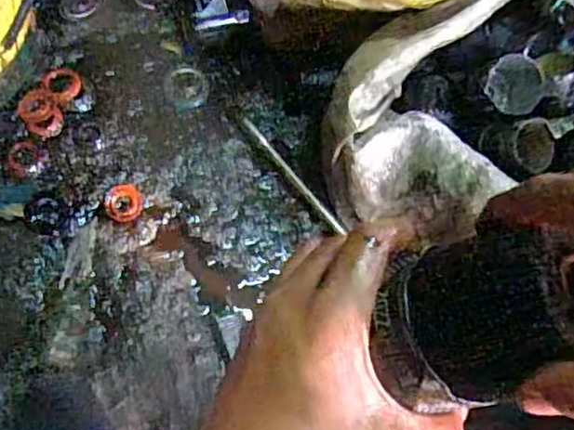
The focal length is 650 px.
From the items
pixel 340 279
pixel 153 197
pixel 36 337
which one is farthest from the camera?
pixel 153 197

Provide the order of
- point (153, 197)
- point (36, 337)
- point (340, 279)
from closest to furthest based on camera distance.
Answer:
point (340, 279)
point (36, 337)
point (153, 197)

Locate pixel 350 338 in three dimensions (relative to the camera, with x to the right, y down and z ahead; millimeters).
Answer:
(26, 53, 289)

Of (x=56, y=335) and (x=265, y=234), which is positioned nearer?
(x=56, y=335)

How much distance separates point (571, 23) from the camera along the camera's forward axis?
0.833 metres

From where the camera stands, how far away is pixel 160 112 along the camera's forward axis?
85.7 cm

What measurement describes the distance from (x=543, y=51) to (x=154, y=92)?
0.491 m

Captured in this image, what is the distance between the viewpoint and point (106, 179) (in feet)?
2.676

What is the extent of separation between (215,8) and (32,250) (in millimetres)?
394

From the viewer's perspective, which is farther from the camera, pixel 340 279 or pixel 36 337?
pixel 36 337

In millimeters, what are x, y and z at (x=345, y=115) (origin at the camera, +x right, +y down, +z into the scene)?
(63, -112, 737)

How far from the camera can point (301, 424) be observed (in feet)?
0.937

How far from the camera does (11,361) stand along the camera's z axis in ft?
2.331

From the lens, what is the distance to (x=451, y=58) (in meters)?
0.856

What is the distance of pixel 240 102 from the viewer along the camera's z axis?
882 millimetres

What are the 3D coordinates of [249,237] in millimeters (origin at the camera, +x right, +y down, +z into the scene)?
(-50, 28, 831)

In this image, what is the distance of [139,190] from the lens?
81.9 centimetres

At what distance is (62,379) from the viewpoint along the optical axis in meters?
0.724

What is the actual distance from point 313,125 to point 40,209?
375 millimetres

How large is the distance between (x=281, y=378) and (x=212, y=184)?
1.884 ft

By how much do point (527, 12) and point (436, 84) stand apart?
131 millimetres

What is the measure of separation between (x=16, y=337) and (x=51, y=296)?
0.061m
